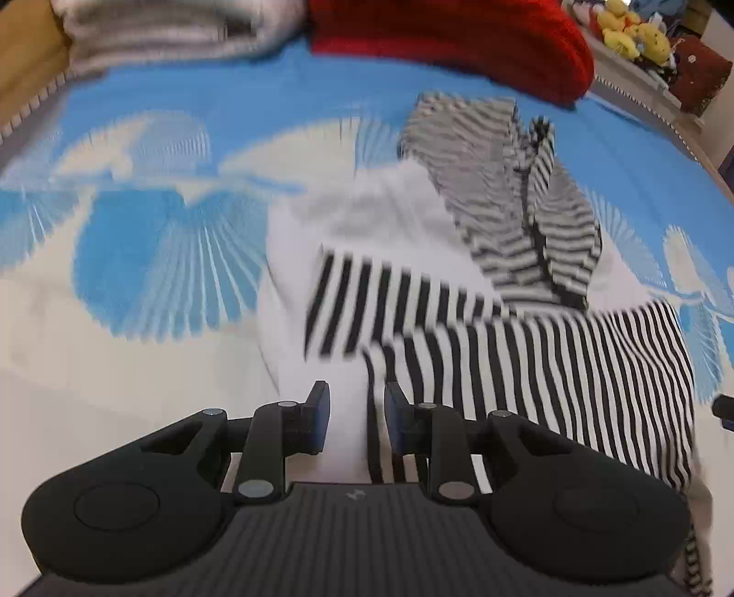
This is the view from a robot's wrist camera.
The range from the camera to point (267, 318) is 24.8 cm.
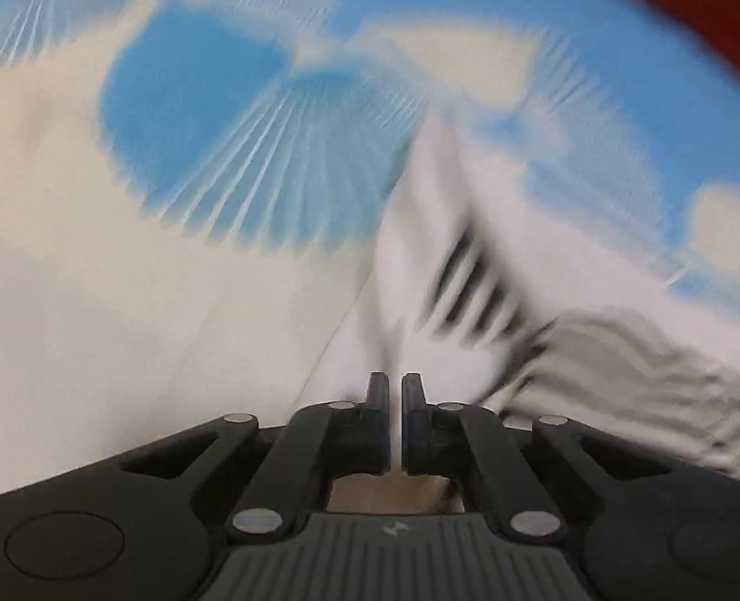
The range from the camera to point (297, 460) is 8.1 cm.
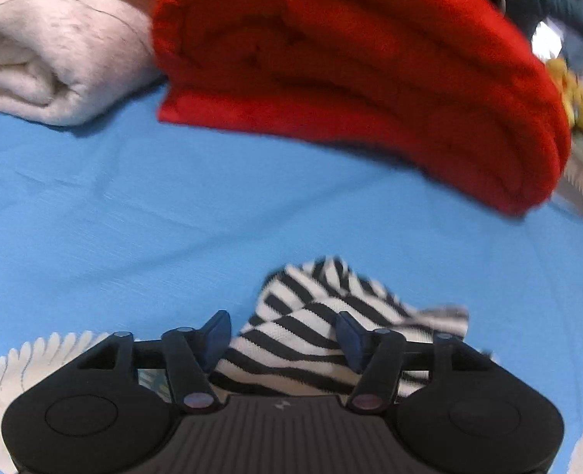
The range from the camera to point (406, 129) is 28.8 cm.
